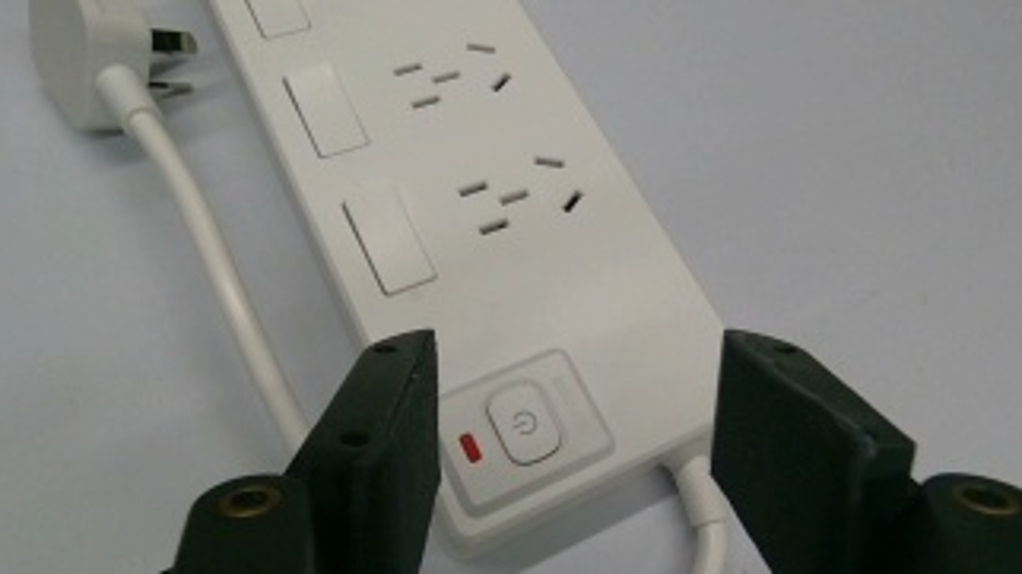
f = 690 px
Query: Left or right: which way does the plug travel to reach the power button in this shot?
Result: right
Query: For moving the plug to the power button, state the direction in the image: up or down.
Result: down
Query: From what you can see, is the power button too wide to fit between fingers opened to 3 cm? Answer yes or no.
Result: no
